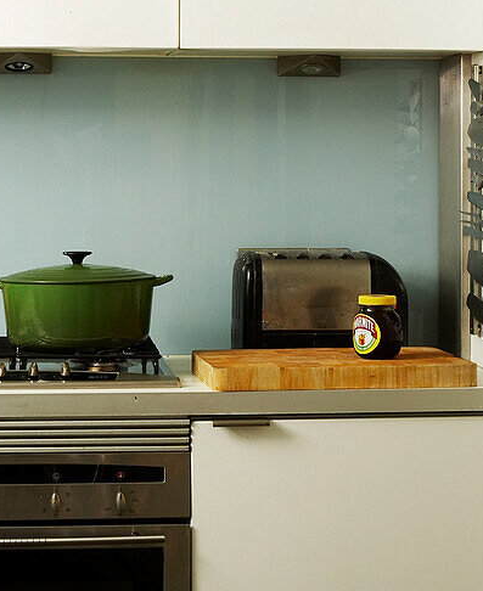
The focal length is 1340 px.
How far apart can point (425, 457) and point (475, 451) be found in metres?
0.09

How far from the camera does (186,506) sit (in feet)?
8.11

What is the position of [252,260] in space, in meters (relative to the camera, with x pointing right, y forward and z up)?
(0.02, 2.79, 0.07)

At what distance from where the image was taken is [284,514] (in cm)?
249

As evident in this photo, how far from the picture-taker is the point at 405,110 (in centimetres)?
302

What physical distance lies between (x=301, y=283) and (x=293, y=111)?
453 millimetres

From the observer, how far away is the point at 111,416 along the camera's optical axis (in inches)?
96.5

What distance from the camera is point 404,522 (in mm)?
2508

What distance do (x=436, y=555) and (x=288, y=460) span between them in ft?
1.07

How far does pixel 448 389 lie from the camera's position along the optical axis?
2.49 meters

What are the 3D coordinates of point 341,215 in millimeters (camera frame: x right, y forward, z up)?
(226, 3026, 181)

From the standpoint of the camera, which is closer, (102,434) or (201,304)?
(102,434)

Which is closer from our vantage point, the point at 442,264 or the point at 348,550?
the point at 348,550

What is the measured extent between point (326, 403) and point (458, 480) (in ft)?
0.94

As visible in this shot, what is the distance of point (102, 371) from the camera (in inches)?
99.9

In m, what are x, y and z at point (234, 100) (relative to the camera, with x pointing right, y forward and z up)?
(-0.02, 2.99, 0.44)

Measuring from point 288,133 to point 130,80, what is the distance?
37 cm

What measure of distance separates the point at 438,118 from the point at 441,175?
133 millimetres

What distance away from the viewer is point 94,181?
2971 mm

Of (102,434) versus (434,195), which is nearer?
(102,434)

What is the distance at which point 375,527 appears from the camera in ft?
8.22
